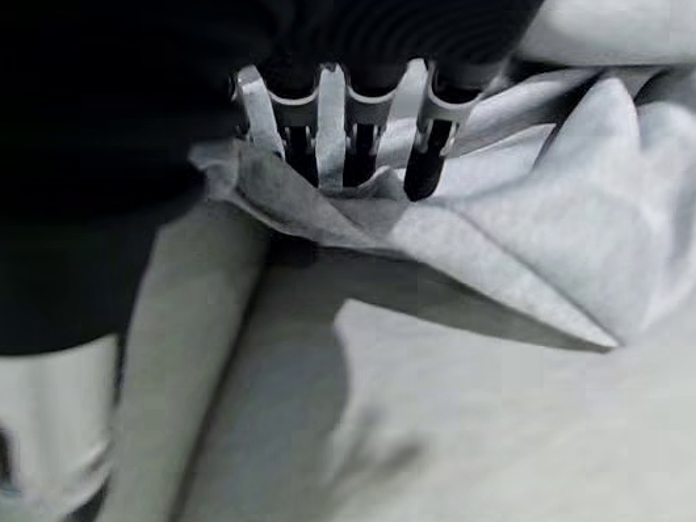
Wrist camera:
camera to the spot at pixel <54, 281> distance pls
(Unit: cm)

approximately 6.1 cm

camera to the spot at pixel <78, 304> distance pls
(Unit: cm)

approximately 6.6 cm

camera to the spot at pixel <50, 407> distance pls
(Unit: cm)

approximately 7.2 cm

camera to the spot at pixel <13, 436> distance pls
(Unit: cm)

approximately 7.3 cm

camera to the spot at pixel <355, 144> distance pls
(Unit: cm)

approximately 16.4 cm

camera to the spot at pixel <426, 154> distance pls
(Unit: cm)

approximately 15.3 cm

